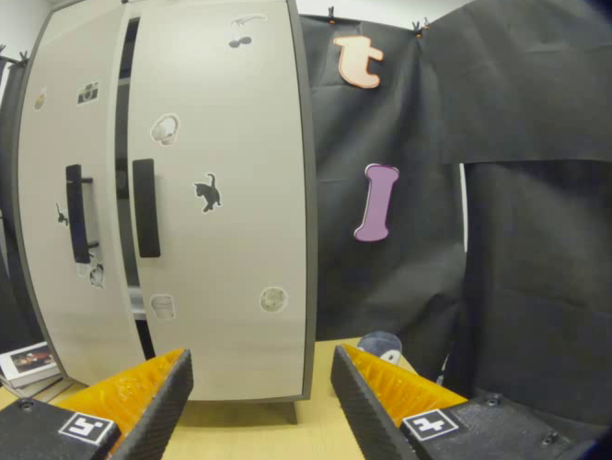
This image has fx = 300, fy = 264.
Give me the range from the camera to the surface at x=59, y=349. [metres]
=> 0.369 metres.
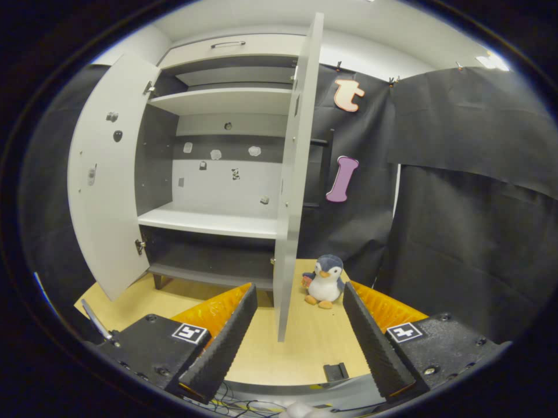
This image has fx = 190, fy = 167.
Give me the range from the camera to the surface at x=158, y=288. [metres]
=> 0.568 metres.
